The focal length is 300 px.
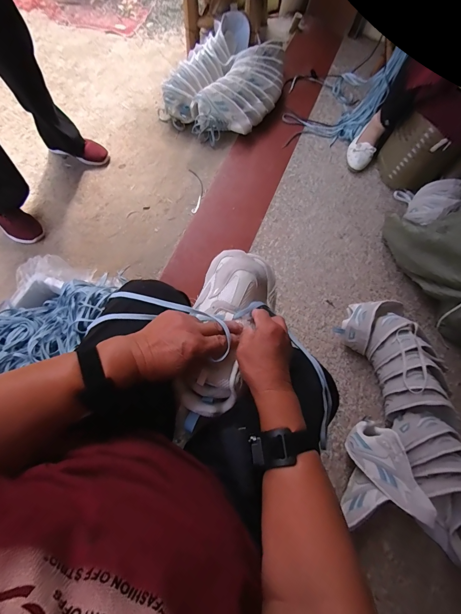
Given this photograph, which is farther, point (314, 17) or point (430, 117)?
point (314, 17)

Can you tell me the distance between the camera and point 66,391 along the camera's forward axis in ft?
1.004

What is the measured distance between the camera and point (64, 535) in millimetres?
214

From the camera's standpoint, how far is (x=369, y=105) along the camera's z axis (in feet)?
3.609

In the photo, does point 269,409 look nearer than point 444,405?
Yes

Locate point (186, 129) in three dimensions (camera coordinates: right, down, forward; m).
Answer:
(-0.168, -0.678, 1.140)

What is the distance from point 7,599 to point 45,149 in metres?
1.333

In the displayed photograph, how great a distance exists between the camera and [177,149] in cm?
111.2

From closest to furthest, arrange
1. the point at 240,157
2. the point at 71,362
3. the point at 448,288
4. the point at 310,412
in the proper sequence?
the point at 71,362
the point at 310,412
the point at 448,288
the point at 240,157

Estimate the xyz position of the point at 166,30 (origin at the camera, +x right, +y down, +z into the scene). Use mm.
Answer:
(-295, -1274, 1378)

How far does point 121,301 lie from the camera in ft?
1.468

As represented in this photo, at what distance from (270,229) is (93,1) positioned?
4.793 feet

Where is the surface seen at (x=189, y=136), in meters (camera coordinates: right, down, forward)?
(-0.154, -0.644, 1.131)

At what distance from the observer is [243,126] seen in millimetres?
1054

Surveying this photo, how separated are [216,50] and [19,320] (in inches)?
44.37

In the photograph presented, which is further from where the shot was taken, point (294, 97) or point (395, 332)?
point (294, 97)

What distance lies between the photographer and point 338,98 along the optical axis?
122.0cm

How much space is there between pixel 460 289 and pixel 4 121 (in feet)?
5.529

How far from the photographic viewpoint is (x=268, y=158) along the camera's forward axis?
1.092 meters

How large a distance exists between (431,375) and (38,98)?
1.315m

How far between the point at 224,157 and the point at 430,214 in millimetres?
716

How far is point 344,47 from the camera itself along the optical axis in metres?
1.325

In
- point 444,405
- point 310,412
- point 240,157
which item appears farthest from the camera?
point 240,157
